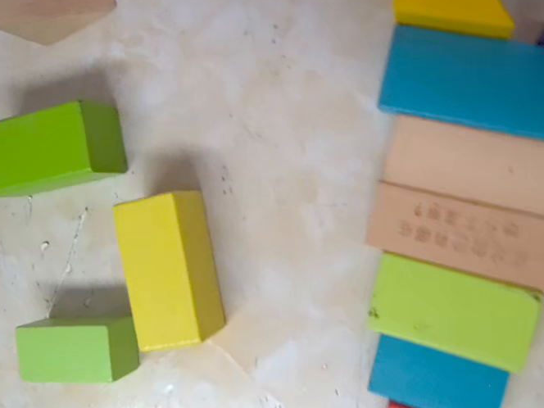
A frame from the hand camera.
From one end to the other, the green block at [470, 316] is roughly 59 mm.
